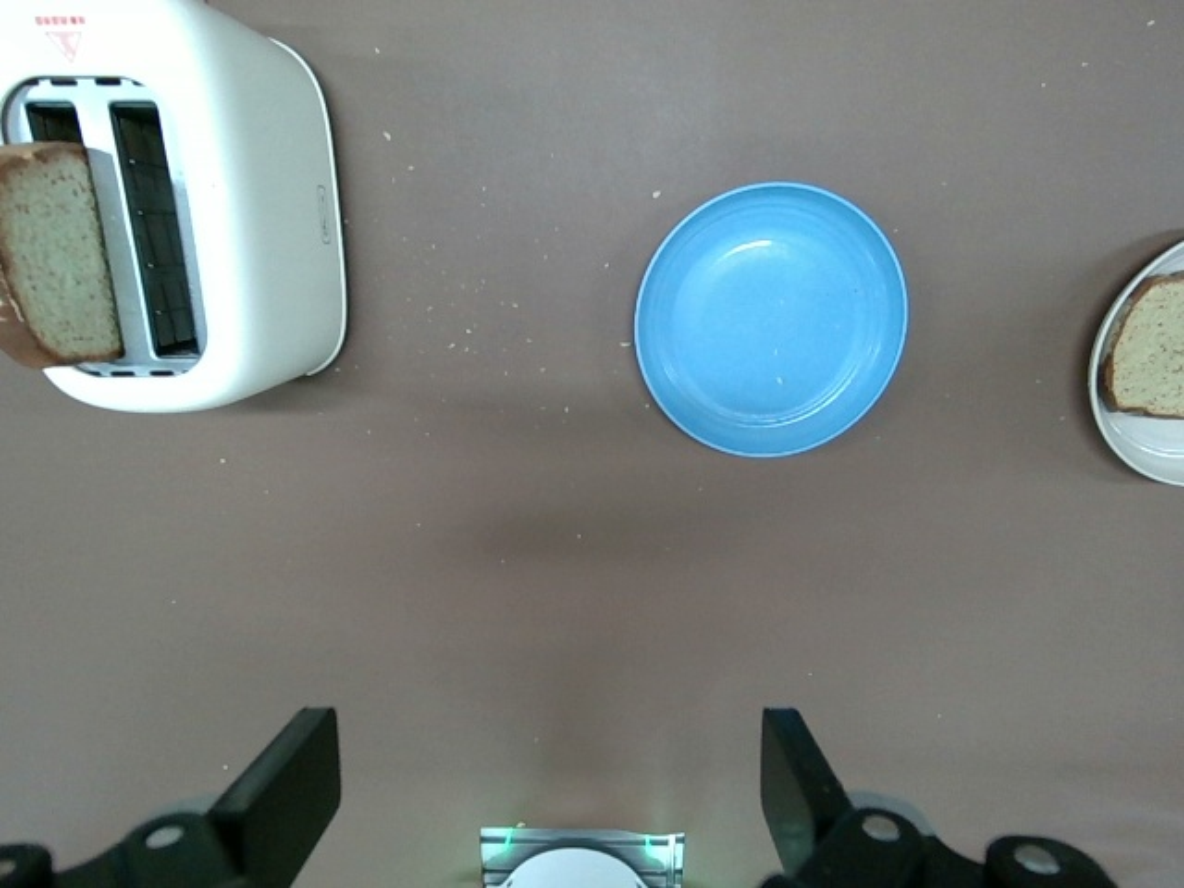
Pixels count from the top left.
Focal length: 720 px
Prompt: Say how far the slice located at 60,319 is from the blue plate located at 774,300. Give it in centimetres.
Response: 43.9 centimetres.

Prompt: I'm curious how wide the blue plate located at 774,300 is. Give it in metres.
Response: 0.197 metres.

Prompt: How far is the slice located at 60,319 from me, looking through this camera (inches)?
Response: 13.8 inches.

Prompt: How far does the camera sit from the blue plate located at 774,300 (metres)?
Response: 0.533 metres.

